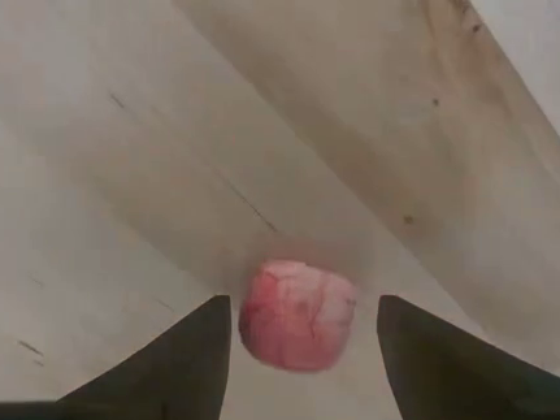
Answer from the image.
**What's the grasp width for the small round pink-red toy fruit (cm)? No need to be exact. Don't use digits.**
three centimetres

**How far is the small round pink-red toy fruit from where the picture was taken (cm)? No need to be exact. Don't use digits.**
ten centimetres

